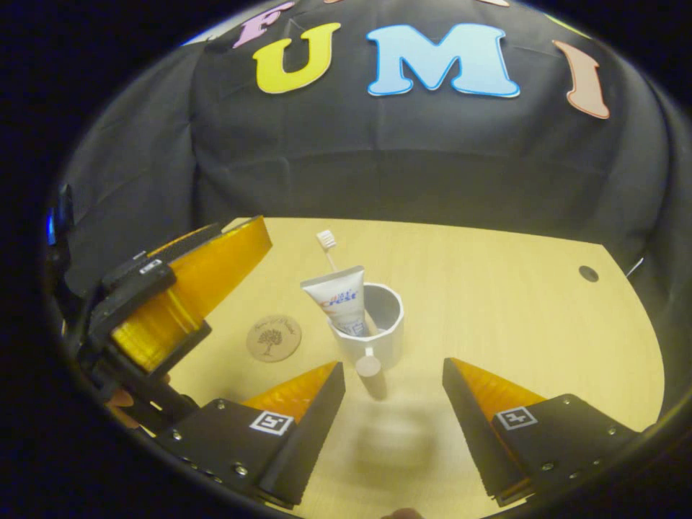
Of the spot at [264, 117] and the spot at [318, 98], the one farther from the camera is the spot at [264, 117].
Of the spot at [300, 267] and the round wooden coaster at [274, 338], the one farther from the camera is the spot at [300, 267].
Of the spot at [573, 254] and the wooden table at [507, 309], the one farther from the camera is the spot at [573, 254].
Between the spot at [497, 322] and the spot at [559, 267], the one closer to the camera is the spot at [497, 322].
The segment joining the spot at [559, 267] and the wooden table at [507, 309] has a length of 20.1 centimeters.
